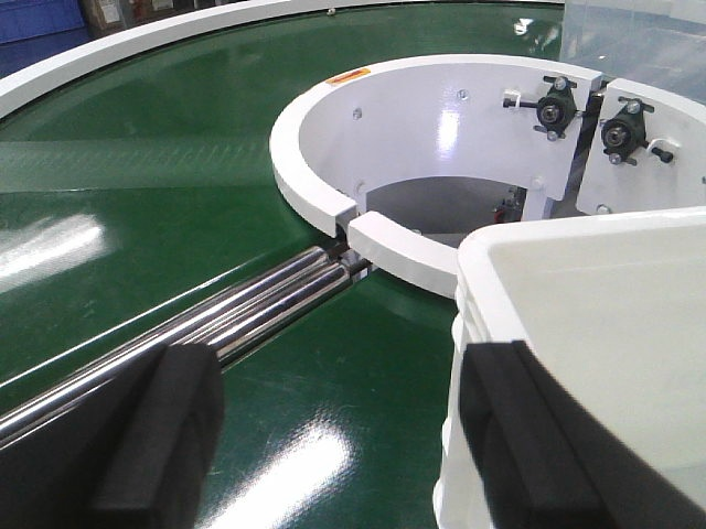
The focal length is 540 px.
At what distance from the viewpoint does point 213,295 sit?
56.8 centimetres

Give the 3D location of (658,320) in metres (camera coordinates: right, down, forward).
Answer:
(0.169, 0.043, 0.292)

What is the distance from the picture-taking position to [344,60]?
1.109 m

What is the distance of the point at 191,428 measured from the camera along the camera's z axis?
9.8cm

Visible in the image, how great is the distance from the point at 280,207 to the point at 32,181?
36.8 cm

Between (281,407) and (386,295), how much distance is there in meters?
0.162

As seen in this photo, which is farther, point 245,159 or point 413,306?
point 245,159

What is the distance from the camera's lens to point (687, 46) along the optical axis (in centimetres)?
83.1

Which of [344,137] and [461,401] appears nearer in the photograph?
[461,401]

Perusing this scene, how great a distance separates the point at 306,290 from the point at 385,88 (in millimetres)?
510

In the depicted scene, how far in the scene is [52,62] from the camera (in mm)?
1064

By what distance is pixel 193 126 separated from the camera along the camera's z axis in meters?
0.888

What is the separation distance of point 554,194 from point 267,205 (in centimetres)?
58.3

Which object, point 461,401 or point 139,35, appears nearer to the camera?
point 461,401

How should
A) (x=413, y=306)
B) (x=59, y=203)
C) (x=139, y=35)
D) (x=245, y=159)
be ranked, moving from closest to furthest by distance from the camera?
(x=413, y=306) → (x=59, y=203) → (x=245, y=159) → (x=139, y=35)

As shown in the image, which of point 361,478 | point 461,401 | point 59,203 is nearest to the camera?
point 461,401

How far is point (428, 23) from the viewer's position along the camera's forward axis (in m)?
1.267

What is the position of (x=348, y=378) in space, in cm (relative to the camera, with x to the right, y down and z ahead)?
(0.7, 12.0, 47.2)

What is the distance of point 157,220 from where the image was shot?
67.6 centimetres

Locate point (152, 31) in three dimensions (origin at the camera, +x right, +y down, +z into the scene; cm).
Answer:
(-40.8, -45.8, 120.1)

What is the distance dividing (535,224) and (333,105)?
0.671 meters

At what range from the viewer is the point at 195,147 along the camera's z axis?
82.8cm

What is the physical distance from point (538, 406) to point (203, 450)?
0.208ft
